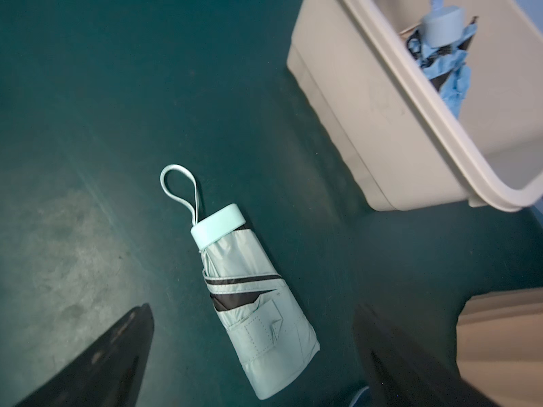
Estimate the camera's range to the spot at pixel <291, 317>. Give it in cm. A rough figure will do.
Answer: 23 cm.
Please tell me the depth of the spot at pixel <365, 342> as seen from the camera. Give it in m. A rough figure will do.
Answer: 0.09 m.
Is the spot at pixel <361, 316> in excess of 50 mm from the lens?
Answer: Yes.
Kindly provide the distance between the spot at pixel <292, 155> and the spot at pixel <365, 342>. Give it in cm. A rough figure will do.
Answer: 24 cm.
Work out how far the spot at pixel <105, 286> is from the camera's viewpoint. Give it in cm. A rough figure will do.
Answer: 21 cm.
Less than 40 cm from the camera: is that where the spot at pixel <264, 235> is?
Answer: Yes.
